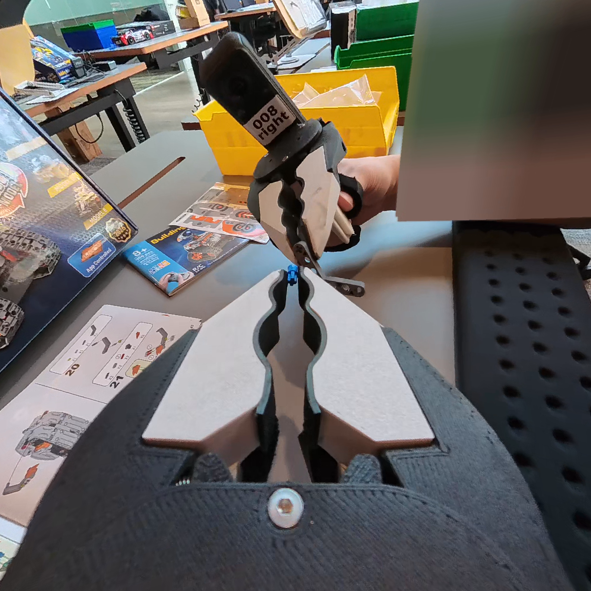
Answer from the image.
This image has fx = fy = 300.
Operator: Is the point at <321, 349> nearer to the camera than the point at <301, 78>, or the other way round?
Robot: point at <321, 349>
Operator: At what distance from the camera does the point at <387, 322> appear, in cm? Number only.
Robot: 27.7
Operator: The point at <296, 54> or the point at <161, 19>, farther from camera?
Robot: point at <161, 19>
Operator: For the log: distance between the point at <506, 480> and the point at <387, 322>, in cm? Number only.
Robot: 22.5
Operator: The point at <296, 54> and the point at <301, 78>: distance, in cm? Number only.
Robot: 98.8
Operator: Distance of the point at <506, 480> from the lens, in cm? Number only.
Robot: 5.7
